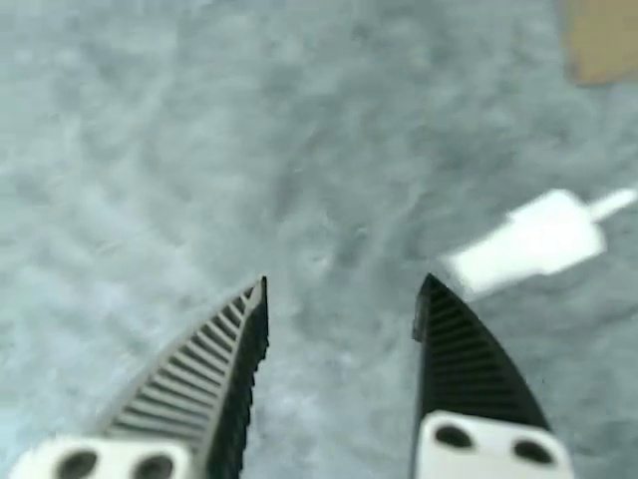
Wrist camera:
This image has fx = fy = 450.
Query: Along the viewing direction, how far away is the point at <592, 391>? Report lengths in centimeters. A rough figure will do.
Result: 15 centimetres.
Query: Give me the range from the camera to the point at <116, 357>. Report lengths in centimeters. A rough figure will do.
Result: 16 centimetres.
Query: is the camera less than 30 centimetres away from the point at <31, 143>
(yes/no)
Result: Yes.
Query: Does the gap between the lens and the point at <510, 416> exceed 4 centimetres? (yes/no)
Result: Yes.
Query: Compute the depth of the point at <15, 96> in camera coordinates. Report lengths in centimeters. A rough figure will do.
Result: 15 centimetres.
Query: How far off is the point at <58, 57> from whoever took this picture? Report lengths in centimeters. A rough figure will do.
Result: 15 centimetres.
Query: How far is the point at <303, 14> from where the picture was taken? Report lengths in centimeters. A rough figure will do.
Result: 14 centimetres.
